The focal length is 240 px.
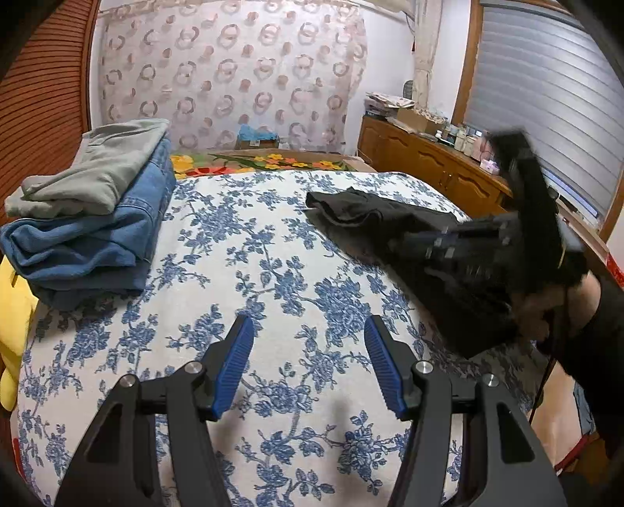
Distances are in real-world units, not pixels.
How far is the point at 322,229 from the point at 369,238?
56 mm

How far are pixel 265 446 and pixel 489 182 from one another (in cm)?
147.1

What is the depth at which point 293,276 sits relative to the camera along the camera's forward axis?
0.22m

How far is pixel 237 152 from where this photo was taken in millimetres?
1253

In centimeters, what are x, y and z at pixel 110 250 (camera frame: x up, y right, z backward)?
(0.7, -15.5, -13.9)

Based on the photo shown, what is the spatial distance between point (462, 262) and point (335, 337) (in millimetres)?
112

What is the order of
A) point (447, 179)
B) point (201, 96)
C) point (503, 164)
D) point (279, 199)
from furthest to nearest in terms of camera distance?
point (201, 96) > point (447, 179) > point (279, 199) > point (503, 164)

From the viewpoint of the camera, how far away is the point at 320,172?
1.374ft

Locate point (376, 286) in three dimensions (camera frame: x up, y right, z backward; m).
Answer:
(-0.026, 0.063, -0.224)

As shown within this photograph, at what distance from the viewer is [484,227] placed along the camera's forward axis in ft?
0.59

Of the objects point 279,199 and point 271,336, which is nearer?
point 271,336

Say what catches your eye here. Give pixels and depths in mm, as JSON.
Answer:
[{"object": "wooden dresser", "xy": [429, 156], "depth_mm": 1403}, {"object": "floral blanket", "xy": [265, 162], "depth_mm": 1192}, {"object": "blue floral bed cover", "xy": [249, 273], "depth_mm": 215}]

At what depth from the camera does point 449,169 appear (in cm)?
126.8

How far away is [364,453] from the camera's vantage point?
111 mm

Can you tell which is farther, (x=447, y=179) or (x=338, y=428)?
(x=447, y=179)

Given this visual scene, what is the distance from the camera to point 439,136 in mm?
1474

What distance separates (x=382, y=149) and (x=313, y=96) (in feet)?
2.47

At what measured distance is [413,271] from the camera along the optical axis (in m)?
0.22
